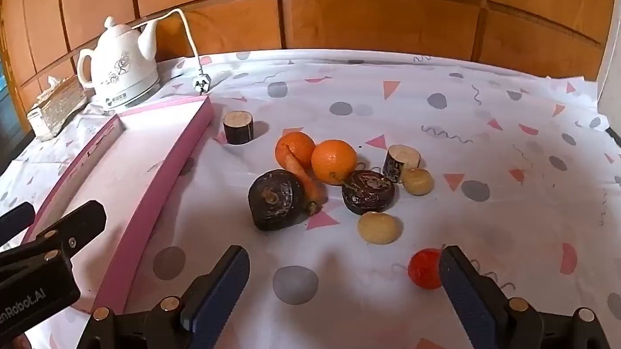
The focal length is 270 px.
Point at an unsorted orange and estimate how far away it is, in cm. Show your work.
Pixel: (333, 159)
Edges: (316, 146), (347, 175)
Apparent size = √((347 − 316)² + (175 − 146)²) = 42 px
True size ≈ 3.8 cm
Depth = focal length × true size ÷ apparent size = 270 × 3.8 ÷ 42 = 24.4 cm
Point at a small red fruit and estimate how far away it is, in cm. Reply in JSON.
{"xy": [423, 268], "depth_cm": 16.0}
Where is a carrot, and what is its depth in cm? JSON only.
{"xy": [284, 155], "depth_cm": 24.1}
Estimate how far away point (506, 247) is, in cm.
18.9
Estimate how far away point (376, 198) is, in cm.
21.2
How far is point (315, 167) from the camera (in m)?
0.239
